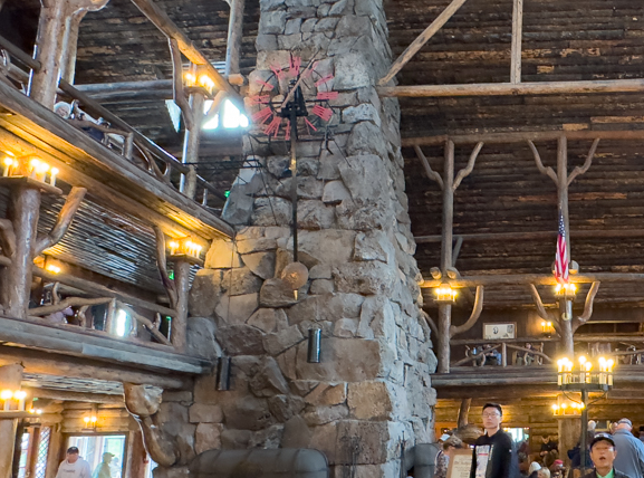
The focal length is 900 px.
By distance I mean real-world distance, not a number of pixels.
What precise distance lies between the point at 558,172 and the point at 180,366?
365 inches

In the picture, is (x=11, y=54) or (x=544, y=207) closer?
(x=11, y=54)

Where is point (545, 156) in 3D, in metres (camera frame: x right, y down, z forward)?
(4.86, -1.78, 19.07)

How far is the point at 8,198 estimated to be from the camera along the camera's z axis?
389 inches

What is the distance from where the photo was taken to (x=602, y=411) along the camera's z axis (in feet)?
73.5

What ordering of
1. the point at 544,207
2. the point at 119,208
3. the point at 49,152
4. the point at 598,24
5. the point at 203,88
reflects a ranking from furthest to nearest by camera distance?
the point at 544,207, the point at 598,24, the point at 203,88, the point at 119,208, the point at 49,152

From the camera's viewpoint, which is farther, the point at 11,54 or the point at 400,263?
the point at 400,263

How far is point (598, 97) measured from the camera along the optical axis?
17444mm

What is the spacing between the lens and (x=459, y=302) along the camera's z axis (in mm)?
22451

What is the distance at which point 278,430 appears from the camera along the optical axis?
12.2m

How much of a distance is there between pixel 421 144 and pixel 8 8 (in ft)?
27.0

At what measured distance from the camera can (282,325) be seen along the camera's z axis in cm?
1257

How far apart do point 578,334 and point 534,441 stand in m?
2.95

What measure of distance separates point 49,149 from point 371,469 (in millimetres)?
5815

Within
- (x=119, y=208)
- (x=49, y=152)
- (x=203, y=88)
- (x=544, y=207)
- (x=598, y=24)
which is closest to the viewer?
(x=49, y=152)

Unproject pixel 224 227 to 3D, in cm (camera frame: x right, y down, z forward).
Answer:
(-135, -19, 1290)

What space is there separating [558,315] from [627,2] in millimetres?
6697

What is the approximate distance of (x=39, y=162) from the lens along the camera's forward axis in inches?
351

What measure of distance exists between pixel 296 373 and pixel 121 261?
4.93 m

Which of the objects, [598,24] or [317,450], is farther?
[598,24]

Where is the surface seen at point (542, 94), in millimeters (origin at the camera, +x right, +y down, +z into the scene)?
(4472, -2919, 17619)

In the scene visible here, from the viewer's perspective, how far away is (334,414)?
1209 centimetres

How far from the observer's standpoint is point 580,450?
35.7 ft
